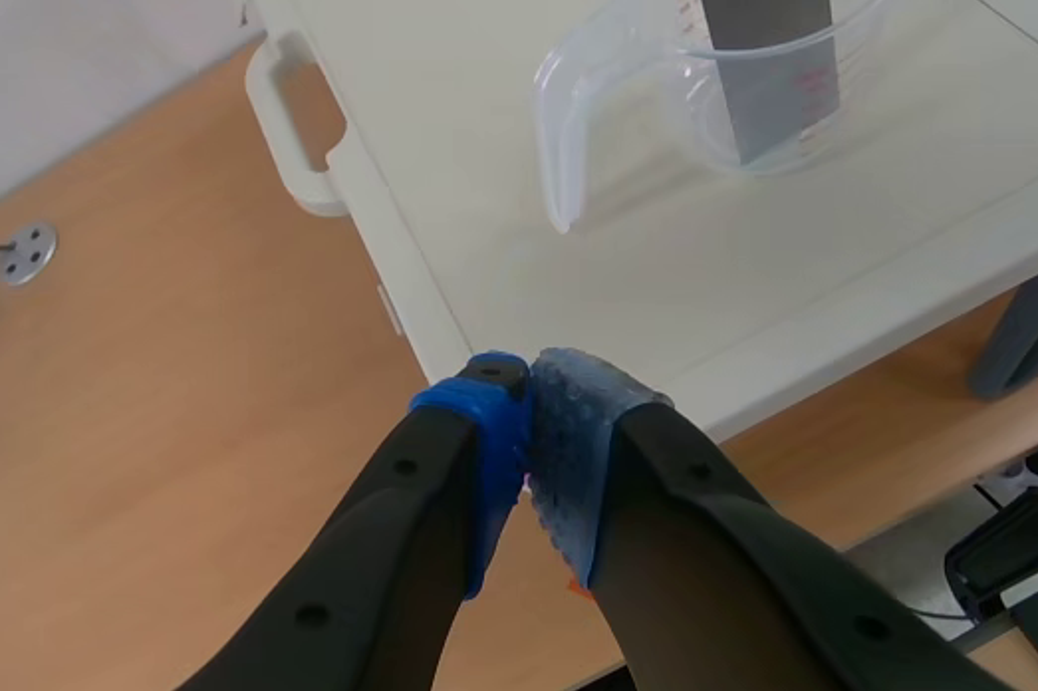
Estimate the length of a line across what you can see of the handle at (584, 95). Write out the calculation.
Real size ≈ 6.8 cm
Edges: (542, 177), (629, 12)
Apparent size = √((629 - 542)² + (177 - 12)²) = 187 px
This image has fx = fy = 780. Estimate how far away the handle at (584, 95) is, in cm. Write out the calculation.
Distance = focal length × real size / apparent size = 780 × 6.8 / 187 = 28.4 cm
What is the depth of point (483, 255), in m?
0.339
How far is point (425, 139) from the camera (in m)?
0.377
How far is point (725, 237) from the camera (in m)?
0.310
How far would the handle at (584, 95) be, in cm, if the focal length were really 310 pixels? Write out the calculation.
Distance = focal length × real size / apparent size = 310 × 6.8 / 187 = 11.3 cm
